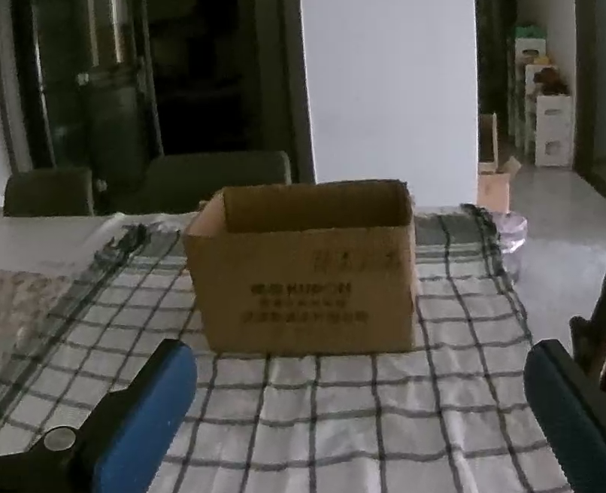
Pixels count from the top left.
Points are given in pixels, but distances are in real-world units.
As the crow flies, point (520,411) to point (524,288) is 1.60 meters.
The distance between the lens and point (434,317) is 0.53 meters.
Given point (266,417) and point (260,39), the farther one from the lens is point (260,39).
